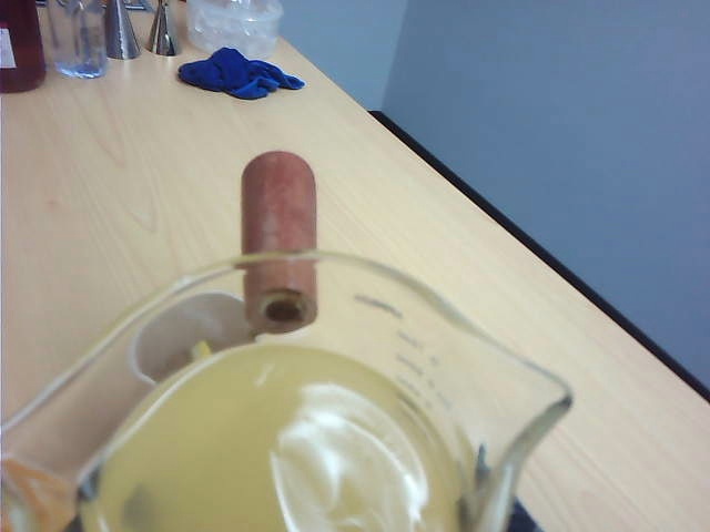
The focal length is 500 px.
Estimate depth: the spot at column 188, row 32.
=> About 34.4 inches
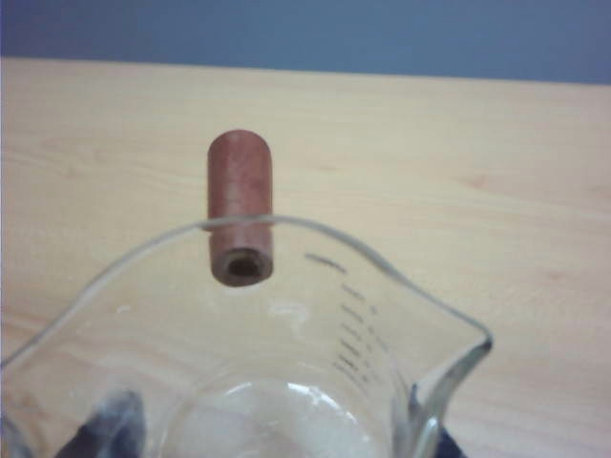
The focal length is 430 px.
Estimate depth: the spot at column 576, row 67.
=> About 15.2 inches
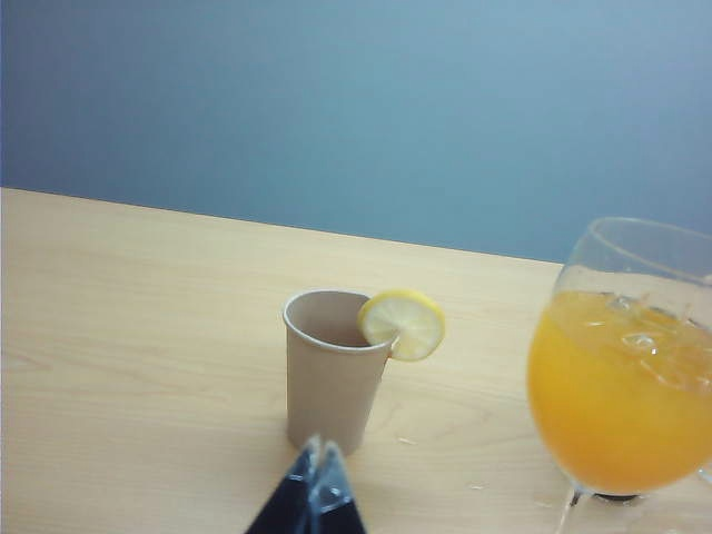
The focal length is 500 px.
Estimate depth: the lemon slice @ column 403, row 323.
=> About 12.1 inches
